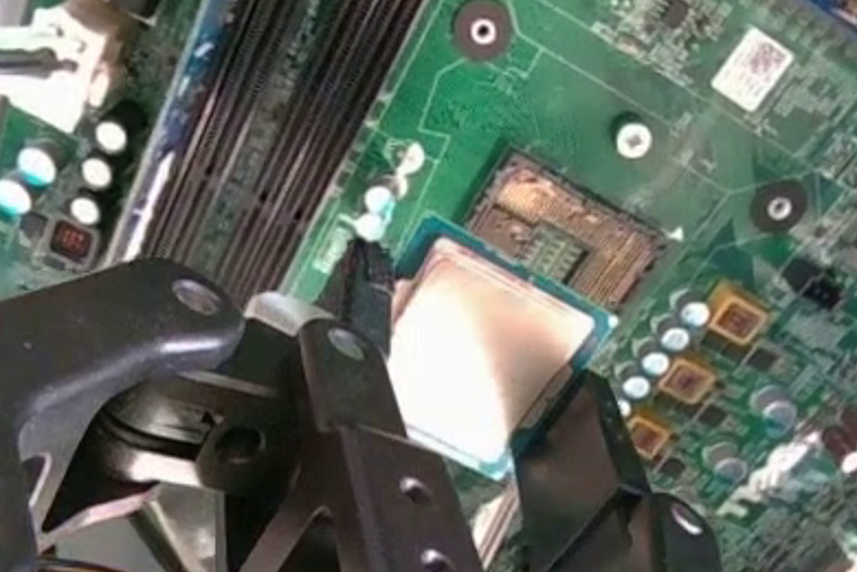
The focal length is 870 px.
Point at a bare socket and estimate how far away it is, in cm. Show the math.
Location: (574, 227)
Endpoints: (484, 186), (642, 277)
Size in the image = √((642 − 484)² + (277 − 186)²) = 182 px
True size ≈ 4.2 cm
Depth = focal length × true size / size in the image = 870 × 4.2 / 182 = 20.1 cm
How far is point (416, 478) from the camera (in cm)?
9.2
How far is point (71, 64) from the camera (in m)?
0.155
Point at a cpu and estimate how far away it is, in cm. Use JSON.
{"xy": [497, 335], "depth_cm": 15.2}
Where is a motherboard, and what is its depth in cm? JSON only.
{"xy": [759, 82], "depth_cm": 17.5}
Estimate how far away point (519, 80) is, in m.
0.176
